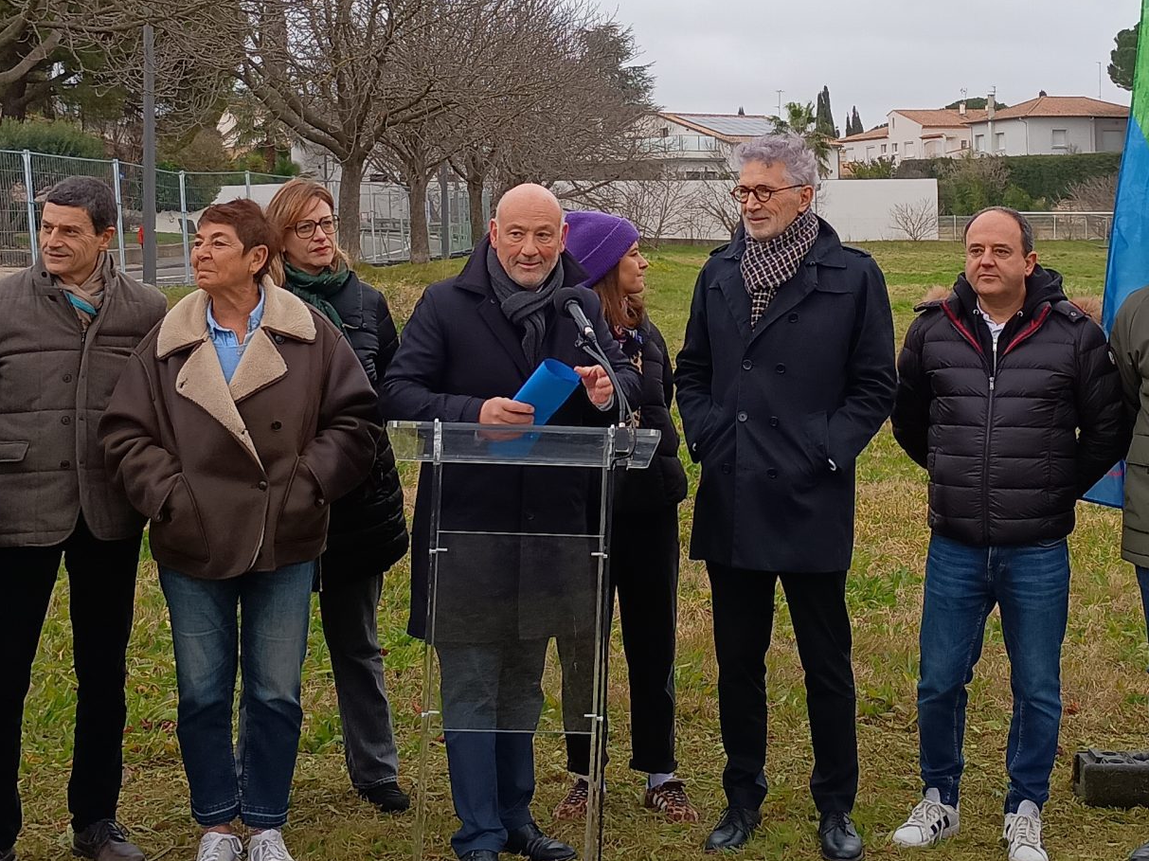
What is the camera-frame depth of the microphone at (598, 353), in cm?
474.2
